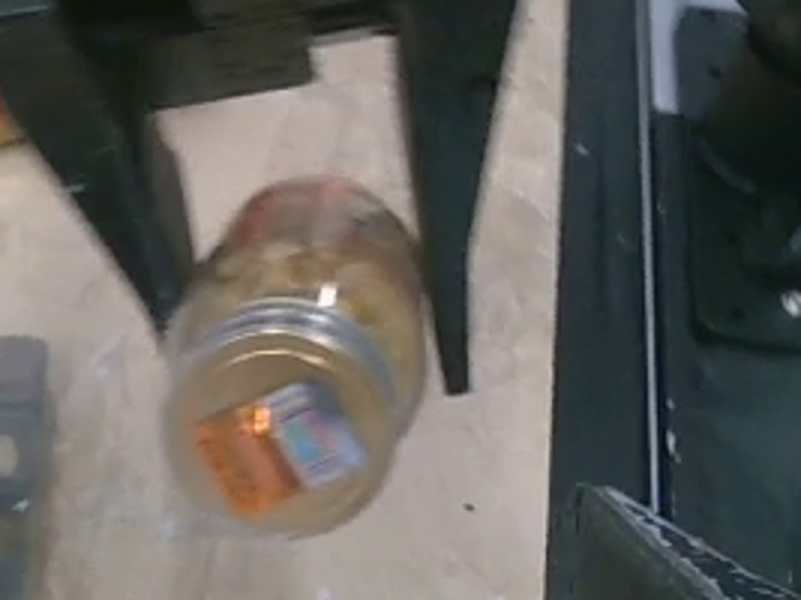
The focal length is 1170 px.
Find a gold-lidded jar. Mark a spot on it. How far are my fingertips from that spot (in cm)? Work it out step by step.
Where the fingertips would meet: at (242, 521), depth ≈ 14.8 cm
Gold-lidded jar: at (298, 334), depth ≈ 20.4 cm
Ahead = object depth − fingertip depth = 20.4 − 14.8 = 5.6 cm
Right of the fingertips ≈ 0.7 cm
Down from the fingertips ≈ -2.3 cm
Distance = √(ahead² + right² + down²) = √(5.6² + 0.7² + (-2.3)²) = 6.1 cm
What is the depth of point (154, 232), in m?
0.237
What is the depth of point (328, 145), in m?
0.497
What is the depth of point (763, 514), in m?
0.393
